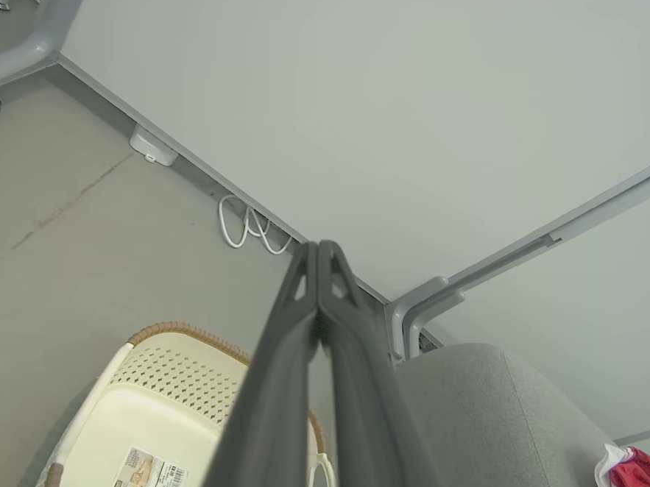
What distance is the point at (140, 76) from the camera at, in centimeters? 63.0 cm from the camera.
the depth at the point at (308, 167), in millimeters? That's 729 mm.
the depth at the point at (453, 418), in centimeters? Estimated at 58.7 cm.
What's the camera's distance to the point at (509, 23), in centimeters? Roughly 53.6 cm.
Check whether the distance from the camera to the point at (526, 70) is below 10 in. No.
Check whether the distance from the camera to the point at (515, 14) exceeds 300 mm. Yes.
